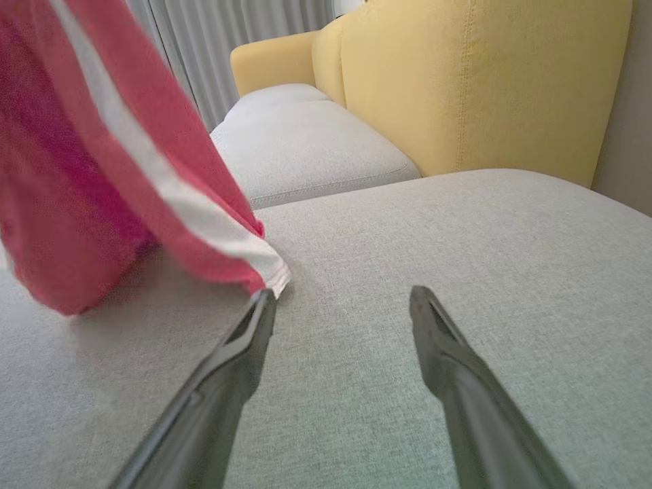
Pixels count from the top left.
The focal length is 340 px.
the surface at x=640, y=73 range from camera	524 millimetres
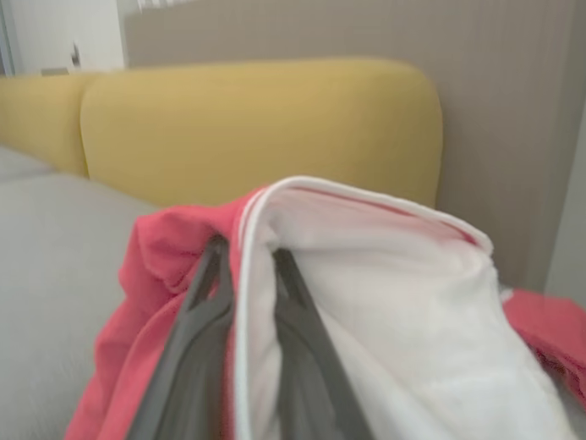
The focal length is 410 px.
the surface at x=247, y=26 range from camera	1153 millimetres
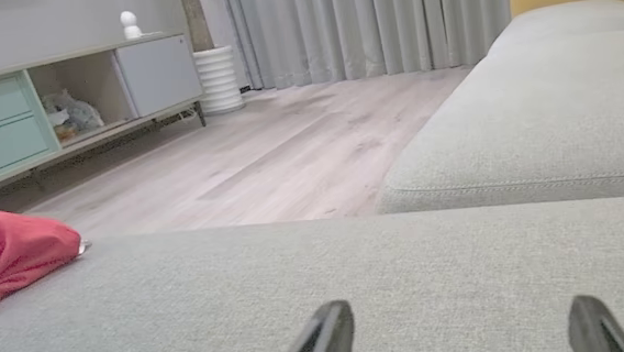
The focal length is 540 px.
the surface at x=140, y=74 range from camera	2937 millimetres
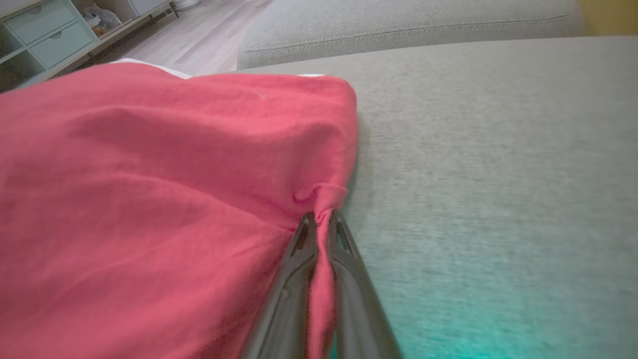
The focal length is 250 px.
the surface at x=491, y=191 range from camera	105 millimetres
